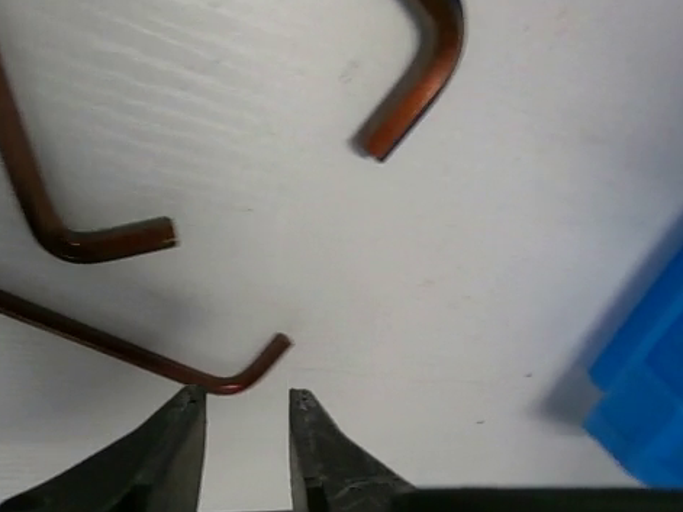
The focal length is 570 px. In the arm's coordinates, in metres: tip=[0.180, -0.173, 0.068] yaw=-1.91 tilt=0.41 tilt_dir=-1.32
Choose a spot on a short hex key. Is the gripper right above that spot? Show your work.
Short hex key: at (424, 83)
Spot straight below the gripper: (193, 287)
Offset right in the image ~ 0.072 m
Offset up in the image ~ 0.061 m
Image right, in the arm's axes = (cos(yaw), sin(yaw)) = (cos(-1.91), sin(-1.91)) = (-0.333, -0.943)
Image up, in the arm's axes = (-sin(yaw), cos(yaw)) = (0.943, -0.333)
Move = offset right * image right + offset up * image up = 0.072 * (-0.333, -0.943) + 0.061 * (0.943, -0.333) = (0.034, -0.088) m
Goal = tip + move = (0.180, -0.173) + (0.034, -0.088) = (0.214, -0.261) m
Length of the move = sqrt(0.034**2 + (-0.088)**2) = 0.094 m
Lined up (within 0.02 m)? 0.094 >= 0.02, so no
